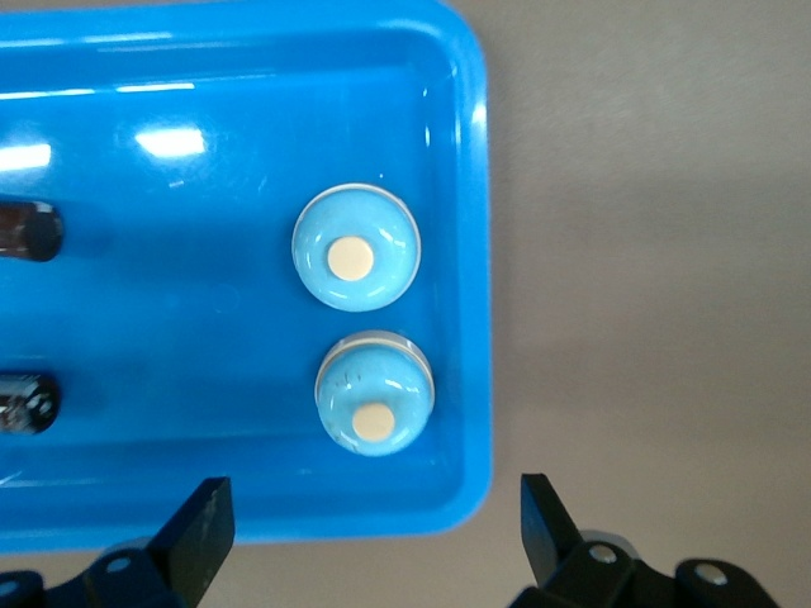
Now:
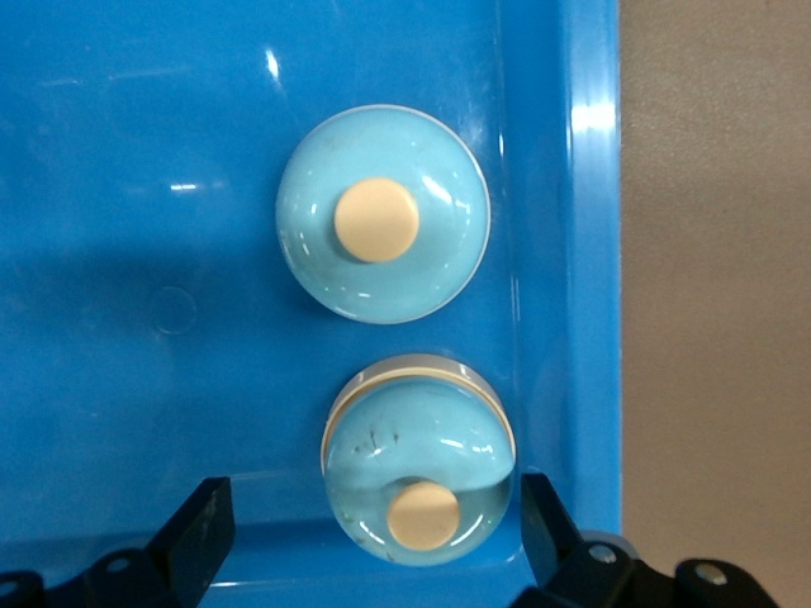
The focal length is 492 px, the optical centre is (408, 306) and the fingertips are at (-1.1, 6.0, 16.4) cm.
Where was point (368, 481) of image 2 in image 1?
[342, 403]
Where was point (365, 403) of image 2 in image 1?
[342, 358]
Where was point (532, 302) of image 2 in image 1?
[445, 300]
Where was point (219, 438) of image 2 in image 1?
[253, 379]
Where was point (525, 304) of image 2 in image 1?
[442, 300]
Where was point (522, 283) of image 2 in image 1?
[439, 287]
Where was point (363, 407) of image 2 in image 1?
[341, 361]
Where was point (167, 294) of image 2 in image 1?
[222, 287]
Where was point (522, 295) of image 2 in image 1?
[439, 294]
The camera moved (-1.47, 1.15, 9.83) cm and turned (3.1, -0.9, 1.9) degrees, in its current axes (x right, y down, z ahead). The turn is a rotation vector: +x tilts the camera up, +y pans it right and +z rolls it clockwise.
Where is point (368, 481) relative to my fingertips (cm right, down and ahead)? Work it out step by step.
Match in image 1: (342, 403)
Lens distortion: small
Without the rotation = (342, 403) rotated by (-3.1, 0.9, -1.9) degrees = (353, 433)
Disparity in y = 433 - 481 = -48 px
Pixels from centre = 433 - 306 = 127 px
Depth = (focal length * move down - pixels from centre * move ahead) / disparity = (492 * 1.15 - 127 * 9.83) / (-48) = (565.8 - 1248.41) / (-48) = -682.61 / (-48) = 14.2 cm
Right of the camera = (x - centre x) * depth / focal length = (368 - 408) * 14.2 / 492 = -1.2 cm
Down from the camera = (y - centre y) * depth / focal length = (481 - 306) * 14.2 / 492 = 5.1 cm
From the fingertips = (right, down, depth) - fingertips = (-1.2, 5.1, 14.2) - (-1.1, 6.0, 16.4) = (-0.1, -0.9, -2.2) cm
Between the fingers? maybe
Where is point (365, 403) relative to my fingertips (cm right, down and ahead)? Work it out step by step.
Match in image 1: (342, 358)
Lens distortion: small
Without the rotation = (342, 358) rotated by (-3.1, 0.9, -1.9) degrees = (352, 387)
Disparity in y = 387 - 403 = -16 px
Pixels from centre = 387 - 306 = 81 px
Depth = (focal length * move down - pixels from centre * move ahead) / disparity = (492 * 1.15 - 81 * 9.83) / (-16) = (565.8 - 796.23) / (-16) = -230.43 / (-16) = 14.4 cm
Right of the camera = (x - centre x) * depth / focal length = (365 - 408) * 14.4 / 492 = -1.3 cm
Down from the camera = (y - centre y) * depth / focal length = (403 - 306) * 14.4 / 492 = 2.8 cm
From the fingertips = (right, down, depth) - fingertips = (-1.3, 2.8, 14.4) - (-1.1, 6.0, 16.4) = (-0.2, -3.2, -2.0) cm
Between the fingers? no
